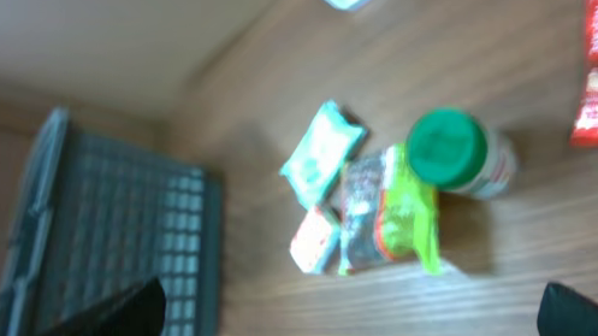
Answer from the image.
Question: Please tell me how long the green-lidded jar at (463, 159) is.
Answer: 0.095 m

Question: How wide do my fingers need to spread to hold the green-lidded jar at (463, 159)?
Answer: 0.060 m

Question: The green-lidded jar at (463, 159) is how far from the camera?
Answer: 0.299 m

